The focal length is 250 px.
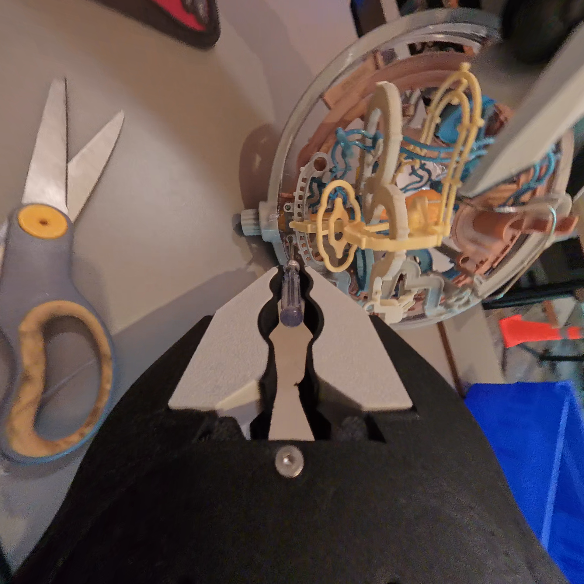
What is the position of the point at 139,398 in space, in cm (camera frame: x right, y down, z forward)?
(-4.0, 2.8, 6.5)

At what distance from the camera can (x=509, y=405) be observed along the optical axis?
0.30 m

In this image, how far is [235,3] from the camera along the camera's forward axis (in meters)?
0.24

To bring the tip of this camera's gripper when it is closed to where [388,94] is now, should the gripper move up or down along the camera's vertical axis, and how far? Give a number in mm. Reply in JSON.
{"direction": "up", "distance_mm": 78}

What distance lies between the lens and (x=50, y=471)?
0.12 meters

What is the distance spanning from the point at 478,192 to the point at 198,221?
168 mm

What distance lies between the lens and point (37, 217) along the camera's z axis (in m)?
0.12

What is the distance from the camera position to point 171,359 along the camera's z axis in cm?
7.6

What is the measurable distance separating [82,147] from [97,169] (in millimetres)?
16

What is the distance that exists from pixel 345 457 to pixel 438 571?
19 millimetres

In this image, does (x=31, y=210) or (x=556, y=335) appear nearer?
(x=31, y=210)

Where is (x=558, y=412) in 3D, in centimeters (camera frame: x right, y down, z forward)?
(28.2, 12.8, 25.9)

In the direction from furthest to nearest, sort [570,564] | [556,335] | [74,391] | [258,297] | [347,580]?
1. [556,335]
2. [570,564]
3. [74,391]
4. [258,297]
5. [347,580]

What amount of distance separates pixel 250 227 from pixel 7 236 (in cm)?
12.5

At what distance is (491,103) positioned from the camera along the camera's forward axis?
134 millimetres

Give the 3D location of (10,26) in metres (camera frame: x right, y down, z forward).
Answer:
(-0.158, -0.149, 0.138)

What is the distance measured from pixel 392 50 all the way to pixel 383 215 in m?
0.10

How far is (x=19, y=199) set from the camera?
128mm

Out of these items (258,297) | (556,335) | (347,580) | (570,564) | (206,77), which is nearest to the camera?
(347,580)

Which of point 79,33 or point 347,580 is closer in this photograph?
point 347,580

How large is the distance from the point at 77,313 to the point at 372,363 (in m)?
0.14

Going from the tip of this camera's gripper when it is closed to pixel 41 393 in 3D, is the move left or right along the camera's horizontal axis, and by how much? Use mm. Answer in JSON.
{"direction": "left", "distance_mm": 113}

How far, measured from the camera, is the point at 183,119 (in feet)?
0.61

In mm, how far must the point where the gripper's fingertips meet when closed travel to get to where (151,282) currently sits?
90

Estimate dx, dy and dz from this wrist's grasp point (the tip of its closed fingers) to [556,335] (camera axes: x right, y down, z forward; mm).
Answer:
(2387, 412, 2060)

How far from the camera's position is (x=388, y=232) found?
13.1 centimetres

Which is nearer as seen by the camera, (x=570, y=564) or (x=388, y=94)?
(x=388, y=94)
